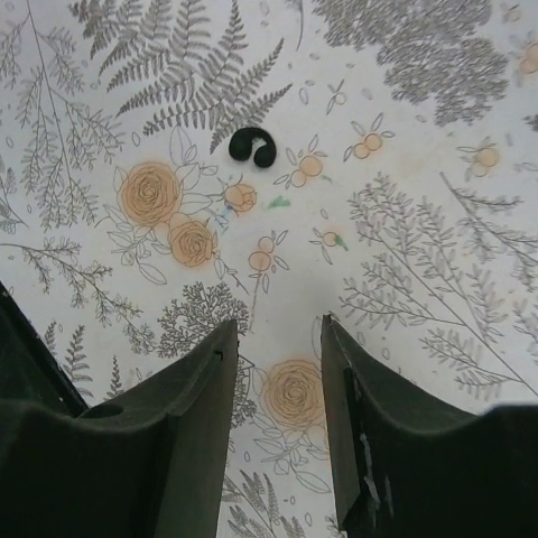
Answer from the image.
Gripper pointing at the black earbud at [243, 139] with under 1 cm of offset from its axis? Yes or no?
No
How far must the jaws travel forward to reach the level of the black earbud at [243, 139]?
About 0.134 m
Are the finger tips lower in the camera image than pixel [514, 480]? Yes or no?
No
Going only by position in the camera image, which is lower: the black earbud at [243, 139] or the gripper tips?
The gripper tips
